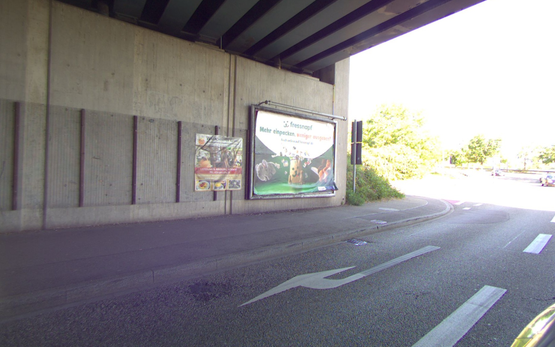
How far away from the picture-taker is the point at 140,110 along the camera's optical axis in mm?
7506

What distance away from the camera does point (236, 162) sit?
30.2 feet

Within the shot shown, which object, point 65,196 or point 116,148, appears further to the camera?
point 116,148

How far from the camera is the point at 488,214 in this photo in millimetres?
11768

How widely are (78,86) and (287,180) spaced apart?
609 cm

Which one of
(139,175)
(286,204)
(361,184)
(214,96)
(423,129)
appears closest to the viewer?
(139,175)

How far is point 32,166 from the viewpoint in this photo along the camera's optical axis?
6.31 metres

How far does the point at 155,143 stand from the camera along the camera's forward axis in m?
7.77

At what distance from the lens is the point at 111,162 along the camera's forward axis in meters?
7.15

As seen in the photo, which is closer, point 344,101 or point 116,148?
point 116,148

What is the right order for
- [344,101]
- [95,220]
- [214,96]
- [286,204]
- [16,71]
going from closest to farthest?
[16,71], [95,220], [214,96], [286,204], [344,101]

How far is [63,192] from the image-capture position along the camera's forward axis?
21.6 ft

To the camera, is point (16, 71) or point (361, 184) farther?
point (361, 184)

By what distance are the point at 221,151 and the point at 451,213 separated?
30.6 feet

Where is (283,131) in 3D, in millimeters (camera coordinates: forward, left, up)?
(10171, -211, 1291)

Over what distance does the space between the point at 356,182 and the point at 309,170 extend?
436 cm

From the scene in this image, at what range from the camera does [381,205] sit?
1255cm

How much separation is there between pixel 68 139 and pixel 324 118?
25.5ft

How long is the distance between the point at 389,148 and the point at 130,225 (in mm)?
47452

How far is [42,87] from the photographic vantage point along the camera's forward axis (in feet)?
20.9

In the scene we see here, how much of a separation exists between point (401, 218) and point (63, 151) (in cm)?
889

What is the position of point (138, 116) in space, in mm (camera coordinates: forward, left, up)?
(7482, 3273, 1298)

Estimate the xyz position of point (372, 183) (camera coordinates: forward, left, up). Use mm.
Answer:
(13900, -4195, -418)
